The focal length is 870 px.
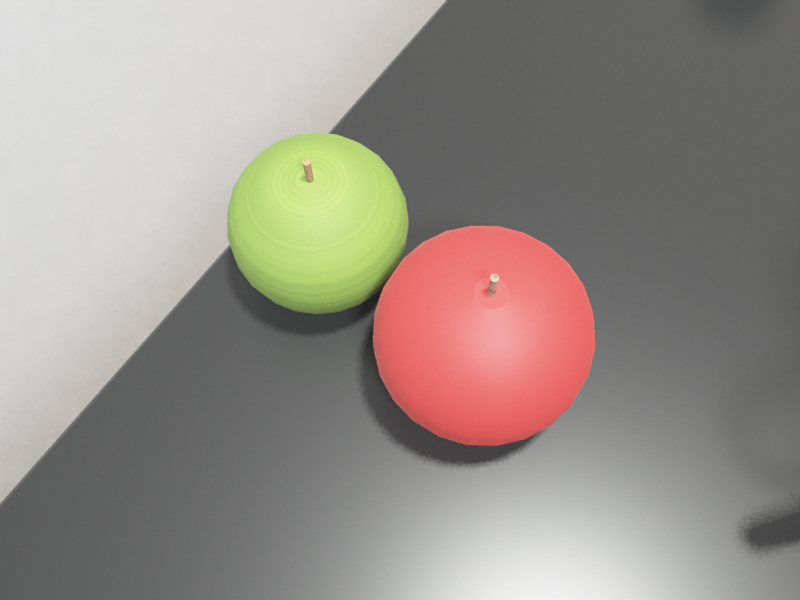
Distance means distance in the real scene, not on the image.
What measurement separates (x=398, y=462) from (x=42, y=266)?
641mm

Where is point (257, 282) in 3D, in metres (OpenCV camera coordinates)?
(-0.047, -0.006, 0.286)

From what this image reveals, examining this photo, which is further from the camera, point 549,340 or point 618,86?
point 618,86

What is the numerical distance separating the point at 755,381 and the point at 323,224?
16.0cm

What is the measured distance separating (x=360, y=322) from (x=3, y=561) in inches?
5.55

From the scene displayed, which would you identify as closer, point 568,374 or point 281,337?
point 568,374

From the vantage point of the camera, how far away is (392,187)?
28.6cm

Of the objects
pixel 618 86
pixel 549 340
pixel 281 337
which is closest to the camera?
pixel 549 340

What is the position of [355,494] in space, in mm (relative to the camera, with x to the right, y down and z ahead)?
(-15, 65, 290)

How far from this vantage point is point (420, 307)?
253 millimetres

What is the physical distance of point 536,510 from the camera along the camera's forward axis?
0.287 metres

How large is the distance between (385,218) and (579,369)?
7.7cm

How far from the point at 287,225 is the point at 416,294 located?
4.8cm

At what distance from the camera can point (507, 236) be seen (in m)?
0.263

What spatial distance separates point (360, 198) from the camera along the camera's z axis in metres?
0.275

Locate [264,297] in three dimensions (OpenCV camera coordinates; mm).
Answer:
(-50, -1, 319)

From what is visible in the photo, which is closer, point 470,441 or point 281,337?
point 470,441

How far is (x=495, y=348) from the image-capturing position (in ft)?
0.803

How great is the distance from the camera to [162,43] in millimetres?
801

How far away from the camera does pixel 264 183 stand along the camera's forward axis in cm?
27.6

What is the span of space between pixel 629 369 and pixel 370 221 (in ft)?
0.352

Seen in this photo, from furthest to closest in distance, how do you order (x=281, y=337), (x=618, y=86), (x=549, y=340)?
(x=618, y=86)
(x=281, y=337)
(x=549, y=340)

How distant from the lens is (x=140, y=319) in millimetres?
1048
